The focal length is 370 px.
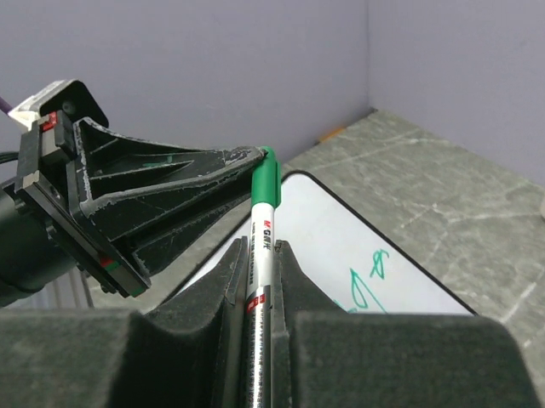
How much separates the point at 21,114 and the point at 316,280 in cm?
29.9

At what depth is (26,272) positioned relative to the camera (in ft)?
0.590

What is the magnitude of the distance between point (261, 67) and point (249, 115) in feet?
0.297

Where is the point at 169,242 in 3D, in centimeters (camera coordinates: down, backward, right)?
(1.9, -18.2, -5.0)

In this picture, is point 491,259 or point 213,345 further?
point 491,259

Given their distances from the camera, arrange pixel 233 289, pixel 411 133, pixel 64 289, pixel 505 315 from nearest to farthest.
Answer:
pixel 233 289 → pixel 505 315 → pixel 64 289 → pixel 411 133

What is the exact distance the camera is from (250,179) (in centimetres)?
18.0

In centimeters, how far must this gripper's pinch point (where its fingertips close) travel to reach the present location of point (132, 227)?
6.2

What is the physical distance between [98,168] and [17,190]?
0.177 feet

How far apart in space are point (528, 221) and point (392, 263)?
27.7 cm

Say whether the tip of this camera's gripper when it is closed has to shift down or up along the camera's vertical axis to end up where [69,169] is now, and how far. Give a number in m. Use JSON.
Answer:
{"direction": "up", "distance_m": 0.035}

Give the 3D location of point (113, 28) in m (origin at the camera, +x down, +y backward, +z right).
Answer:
(-0.246, -0.515, -0.222)

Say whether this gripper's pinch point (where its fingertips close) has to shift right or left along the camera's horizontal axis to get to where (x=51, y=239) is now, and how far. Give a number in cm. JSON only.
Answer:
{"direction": "left", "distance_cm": 9.8}

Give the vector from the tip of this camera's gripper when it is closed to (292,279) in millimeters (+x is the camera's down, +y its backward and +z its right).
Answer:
(3, 48, 9)

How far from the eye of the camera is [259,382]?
0.292 ft

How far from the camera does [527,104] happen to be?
1.785ft

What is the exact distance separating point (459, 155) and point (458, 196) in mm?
108

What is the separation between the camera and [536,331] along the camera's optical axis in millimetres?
439

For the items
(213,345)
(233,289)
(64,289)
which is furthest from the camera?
(64,289)

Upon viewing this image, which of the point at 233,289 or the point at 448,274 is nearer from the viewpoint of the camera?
the point at 233,289

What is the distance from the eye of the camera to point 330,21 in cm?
69.7

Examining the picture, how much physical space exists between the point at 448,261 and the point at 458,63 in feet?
1.100

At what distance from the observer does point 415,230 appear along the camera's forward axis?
0.582m

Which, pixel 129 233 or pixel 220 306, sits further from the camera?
pixel 129 233

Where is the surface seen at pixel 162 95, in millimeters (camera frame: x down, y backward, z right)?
(-177, -602, -179)

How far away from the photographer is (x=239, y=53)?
0.635 meters

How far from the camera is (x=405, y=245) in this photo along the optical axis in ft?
1.861
